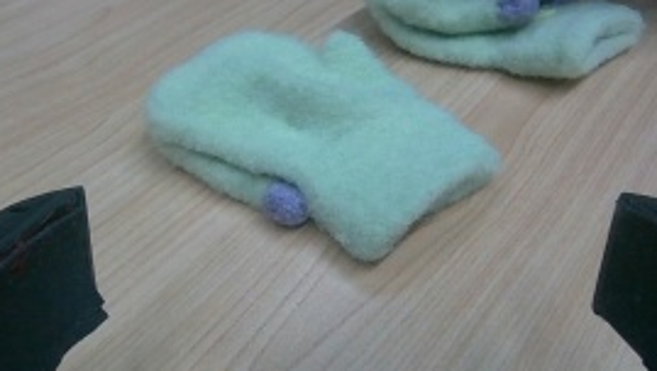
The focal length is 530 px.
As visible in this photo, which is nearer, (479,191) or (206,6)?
(479,191)

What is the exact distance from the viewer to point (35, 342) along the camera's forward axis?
72 mm

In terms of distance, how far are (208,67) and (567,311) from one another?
0.140 m

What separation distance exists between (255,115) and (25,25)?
0.635 ft

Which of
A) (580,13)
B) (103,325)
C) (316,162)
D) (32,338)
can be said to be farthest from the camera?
(580,13)

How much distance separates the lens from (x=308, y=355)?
0.448 feet

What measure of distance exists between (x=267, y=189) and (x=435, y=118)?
0.201ft

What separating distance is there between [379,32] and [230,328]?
0.171 metres

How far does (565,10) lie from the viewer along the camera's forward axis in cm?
23.2

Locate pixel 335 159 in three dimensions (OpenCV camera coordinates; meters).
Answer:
(0.002, -0.008, 0.168)

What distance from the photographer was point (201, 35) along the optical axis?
0.883 feet

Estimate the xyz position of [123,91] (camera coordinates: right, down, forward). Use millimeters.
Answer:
(-93, -42, 234)

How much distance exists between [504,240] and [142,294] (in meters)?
0.109

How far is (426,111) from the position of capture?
0.183 m

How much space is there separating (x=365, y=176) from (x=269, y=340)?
0.183ft

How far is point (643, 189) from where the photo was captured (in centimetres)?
17.7

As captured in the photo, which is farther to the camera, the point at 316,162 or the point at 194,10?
the point at 194,10

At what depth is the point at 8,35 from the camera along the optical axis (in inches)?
11.11

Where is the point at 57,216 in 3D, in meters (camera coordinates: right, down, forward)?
(-0.042, 0.005, 0.080)

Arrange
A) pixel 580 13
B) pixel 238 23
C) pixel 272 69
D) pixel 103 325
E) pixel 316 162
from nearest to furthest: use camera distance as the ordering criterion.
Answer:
pixel 103 325 → pixel 316 162 → pixel 272 69 → pixel 580 13 → pixel 238 23

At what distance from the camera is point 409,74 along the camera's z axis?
23.3 cm

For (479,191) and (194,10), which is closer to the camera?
(479,191)

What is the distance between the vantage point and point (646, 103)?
210 mm
